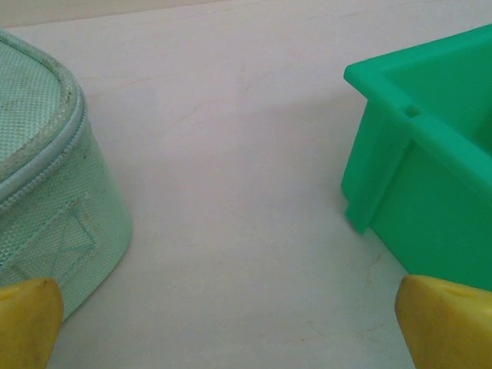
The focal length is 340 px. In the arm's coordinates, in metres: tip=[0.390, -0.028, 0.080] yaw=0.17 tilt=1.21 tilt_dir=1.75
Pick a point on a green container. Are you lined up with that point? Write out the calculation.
Green container: pixel (418, 184)
Where the gripper would land if lowered straight down: (233, 360)
Offset right in the picture ≈ 0.080 m
Offset up in the picture ≈ 0.051 m
Picture right, in the arm's axes = (cos(yaw), sin(yaw)) = (cos(0.17), sin(0.17)) = (0.986, 0.169)
Picture up, in the arm's axes = (-sin(yaw), cos(yaw)) = (-0.169, 0.986)
Move = offset right * picture right + offset up * picture up = 0.080 * (0.986, 0.169) + 0.051 * (-0.169, 0.986) = (0.070, 0.064) m
New position = tip + move = (0.390, -0.028) + (0.070, 0.064) = (0.460, 0.036) m
Distance to move = sqrt(0.070^2 + 0.064^2) = 0.095 m
Lined up (within 0.02 m)? 0.095 >= 0.02, so no
